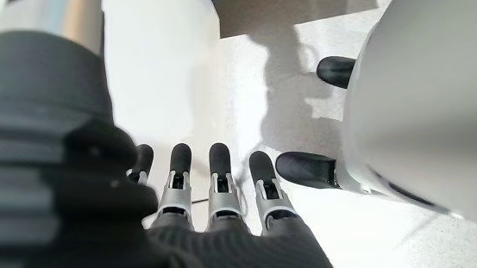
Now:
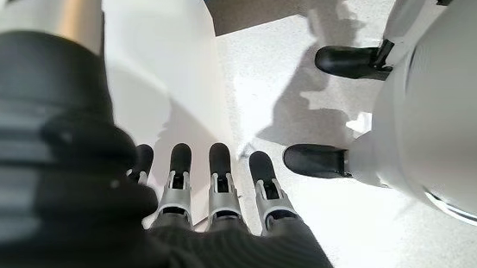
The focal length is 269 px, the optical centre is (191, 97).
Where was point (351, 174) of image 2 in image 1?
[338, 184]
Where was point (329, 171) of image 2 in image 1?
[320, 181]
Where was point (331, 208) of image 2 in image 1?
[319, 218]
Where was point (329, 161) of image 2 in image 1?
[319, 170]
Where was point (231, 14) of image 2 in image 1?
[238, 17]
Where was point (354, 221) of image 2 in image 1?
[341, 233]
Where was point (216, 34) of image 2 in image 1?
[221, 36]
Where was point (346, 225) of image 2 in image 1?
[333, 237]
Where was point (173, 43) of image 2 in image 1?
[168, 33]
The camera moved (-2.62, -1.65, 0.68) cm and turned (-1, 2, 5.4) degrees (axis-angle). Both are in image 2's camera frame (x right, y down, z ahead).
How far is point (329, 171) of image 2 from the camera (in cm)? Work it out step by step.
Same point in image 1: (320, 181)
Lens distortion: small
With the camera's turn undone = (320, 181) rotated by (1, -2, -5.4) degrees = (315, 163)
Parallax in x = 315 - 329 = -14 px
Pixels from centre = 315 - 191 = 124 px
Depth = (focal length * move right - pixels from centre * move ahead) / parallax = (269 * (-2.62) - 124 * 0.68) / (-14) = (-704.78 - 84.32) / (-14) = -789.1 / (-14) = 56.4 cm
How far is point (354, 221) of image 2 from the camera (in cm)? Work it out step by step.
Same point in image 1: (341, 233)
Lens distortion: too large to triangulate
Depth by eye ≈ 56.7 cm
